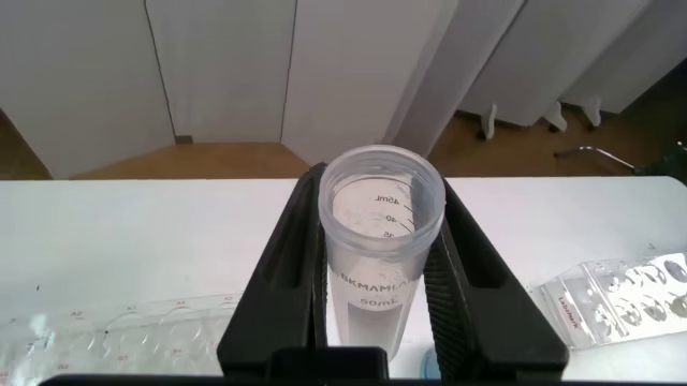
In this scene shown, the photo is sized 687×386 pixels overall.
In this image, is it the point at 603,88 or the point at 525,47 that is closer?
the point at 525,47

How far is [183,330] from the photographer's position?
0.277m

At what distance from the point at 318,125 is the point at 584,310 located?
3.206ft

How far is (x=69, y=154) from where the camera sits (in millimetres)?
1082

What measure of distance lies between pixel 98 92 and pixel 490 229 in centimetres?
109.6

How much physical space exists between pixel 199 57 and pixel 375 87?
0.542 metres

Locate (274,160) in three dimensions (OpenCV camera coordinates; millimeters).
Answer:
(-246, -124, 1359)

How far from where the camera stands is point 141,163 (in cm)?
122.7

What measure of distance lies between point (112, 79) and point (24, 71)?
189mm

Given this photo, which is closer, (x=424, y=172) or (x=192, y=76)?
(x=424, y=172)

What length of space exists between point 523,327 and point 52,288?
40.2 centimetres

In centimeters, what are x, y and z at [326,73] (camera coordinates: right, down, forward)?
(-3.2, -36.2, 105.8)

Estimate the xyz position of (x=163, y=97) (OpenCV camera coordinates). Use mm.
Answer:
(-568, -311, 1128)

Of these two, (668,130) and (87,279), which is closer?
(87,279)

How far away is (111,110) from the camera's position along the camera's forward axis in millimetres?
1060

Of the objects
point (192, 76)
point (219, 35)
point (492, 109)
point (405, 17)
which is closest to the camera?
point (405, 17)

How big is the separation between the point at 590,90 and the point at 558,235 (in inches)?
73.91

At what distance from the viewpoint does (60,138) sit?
3.378ft

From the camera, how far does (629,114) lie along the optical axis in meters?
2.091

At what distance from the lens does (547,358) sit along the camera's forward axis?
2.47 inches

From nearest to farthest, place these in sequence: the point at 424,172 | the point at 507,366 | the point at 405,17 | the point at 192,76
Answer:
1. the point at 507,366
2. the point at 424,172
3. the point at 405,17
4. the point at 192,76

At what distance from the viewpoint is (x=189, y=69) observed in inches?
42.17

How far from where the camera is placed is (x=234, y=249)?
38.0cm
